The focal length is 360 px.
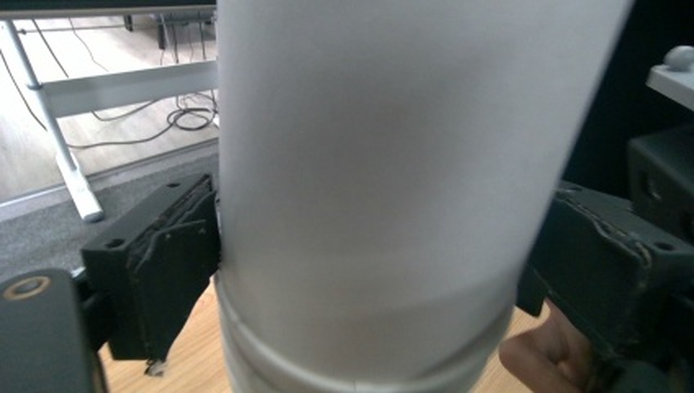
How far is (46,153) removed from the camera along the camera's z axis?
1607 mm

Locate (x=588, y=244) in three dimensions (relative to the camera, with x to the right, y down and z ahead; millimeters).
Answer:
(51, 10, 74)

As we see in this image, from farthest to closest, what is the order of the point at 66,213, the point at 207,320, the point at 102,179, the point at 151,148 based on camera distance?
1. the point at 151,148
2. the point at 102,179
3. the point at 66,213
4. the point at 207,320

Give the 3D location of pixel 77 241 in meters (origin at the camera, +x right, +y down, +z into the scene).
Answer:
(-0.939, 0.157, 1.229)

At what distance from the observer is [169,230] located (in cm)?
7.4

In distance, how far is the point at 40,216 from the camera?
1301 millimetres

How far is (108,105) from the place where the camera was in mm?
1505

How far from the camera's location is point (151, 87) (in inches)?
61.92

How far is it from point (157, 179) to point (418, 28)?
5.672 ft

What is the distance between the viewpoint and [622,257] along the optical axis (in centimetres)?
6.7

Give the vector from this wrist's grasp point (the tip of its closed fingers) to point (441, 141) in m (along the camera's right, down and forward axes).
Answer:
(0.002, -0.009, -0.066)

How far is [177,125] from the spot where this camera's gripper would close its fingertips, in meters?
2.103

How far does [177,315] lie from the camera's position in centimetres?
7.7

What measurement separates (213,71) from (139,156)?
53.8 cm

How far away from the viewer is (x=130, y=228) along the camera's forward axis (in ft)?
0.233

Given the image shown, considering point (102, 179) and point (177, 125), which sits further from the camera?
point (177, 125)

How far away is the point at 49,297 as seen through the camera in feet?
0.195

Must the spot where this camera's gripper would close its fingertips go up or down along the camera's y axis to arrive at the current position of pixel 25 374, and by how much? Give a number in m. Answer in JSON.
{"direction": "down", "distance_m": 0.022}

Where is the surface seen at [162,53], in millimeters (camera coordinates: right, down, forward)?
(-1389, -1082, 2663)

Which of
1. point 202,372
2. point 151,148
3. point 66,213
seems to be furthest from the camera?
point 151,148

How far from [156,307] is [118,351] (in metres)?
0.011

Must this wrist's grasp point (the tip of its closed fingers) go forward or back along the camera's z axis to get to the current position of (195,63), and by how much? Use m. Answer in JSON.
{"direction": "forward", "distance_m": 1.536}

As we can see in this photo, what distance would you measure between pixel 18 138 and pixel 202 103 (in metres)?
0.884

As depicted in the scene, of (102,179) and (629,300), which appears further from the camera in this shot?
(102,179)

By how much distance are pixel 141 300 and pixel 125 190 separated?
5.432ft

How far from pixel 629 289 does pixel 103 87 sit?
5.921ft

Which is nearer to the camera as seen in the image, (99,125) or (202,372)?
(202,372)
